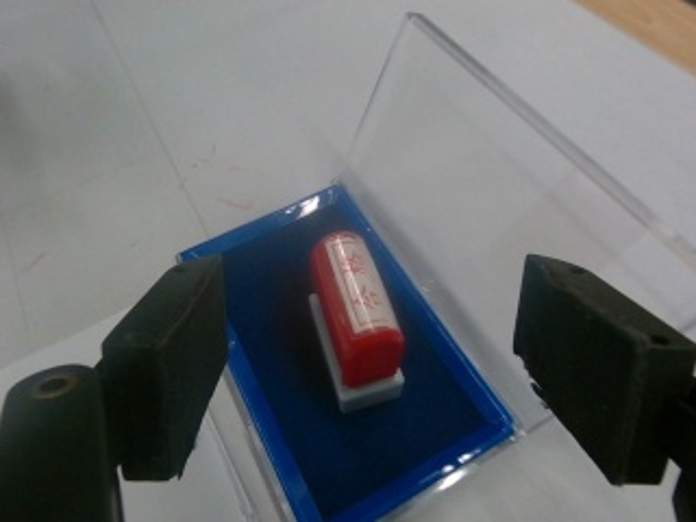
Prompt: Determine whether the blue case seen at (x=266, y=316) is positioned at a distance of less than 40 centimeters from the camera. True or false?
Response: true

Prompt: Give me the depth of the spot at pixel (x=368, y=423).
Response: 17.1 centimeters

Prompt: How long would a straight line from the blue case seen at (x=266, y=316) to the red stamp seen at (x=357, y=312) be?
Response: 6.3 centimeters

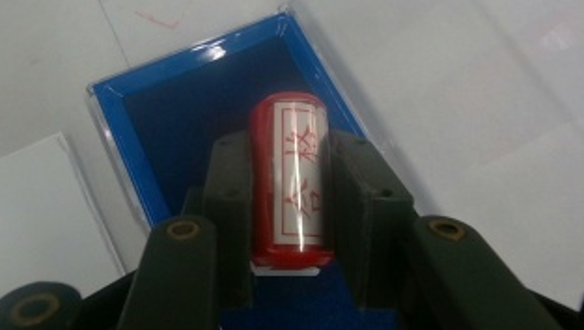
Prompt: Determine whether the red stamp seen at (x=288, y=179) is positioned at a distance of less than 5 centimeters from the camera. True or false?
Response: false

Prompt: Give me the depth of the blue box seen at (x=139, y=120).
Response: 14.1 centimeters

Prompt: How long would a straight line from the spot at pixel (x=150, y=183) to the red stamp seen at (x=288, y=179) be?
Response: 6.6 centimeters

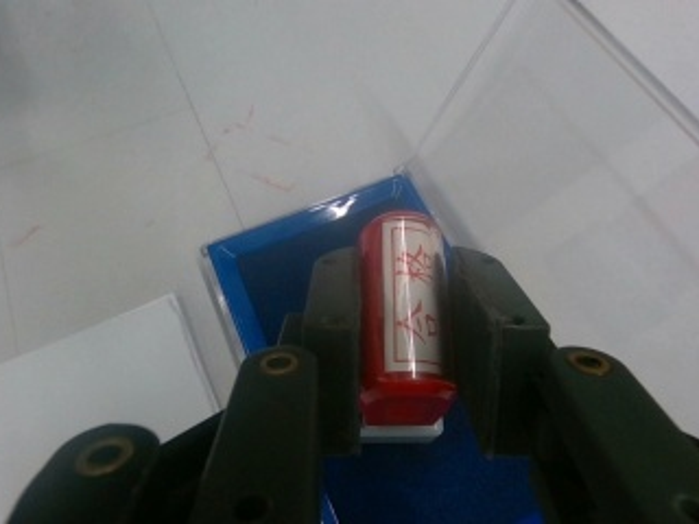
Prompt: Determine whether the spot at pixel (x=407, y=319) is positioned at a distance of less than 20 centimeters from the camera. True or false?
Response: true

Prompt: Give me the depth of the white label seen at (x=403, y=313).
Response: 8.8 centimeters

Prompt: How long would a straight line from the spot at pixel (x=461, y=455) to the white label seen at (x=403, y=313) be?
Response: 8.0 centimeters

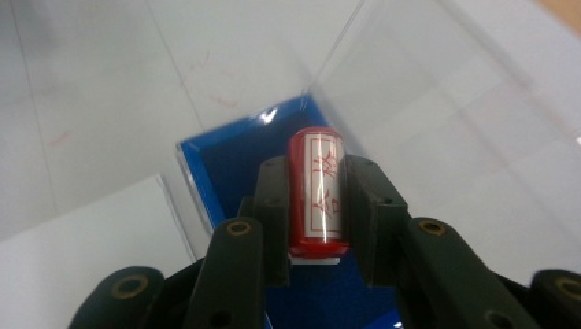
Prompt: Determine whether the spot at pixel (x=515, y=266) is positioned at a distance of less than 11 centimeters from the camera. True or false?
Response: false

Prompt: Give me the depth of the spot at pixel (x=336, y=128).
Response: 19.5 centimeters

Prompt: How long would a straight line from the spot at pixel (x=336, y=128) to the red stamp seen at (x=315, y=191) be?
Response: 11.2 centimeters

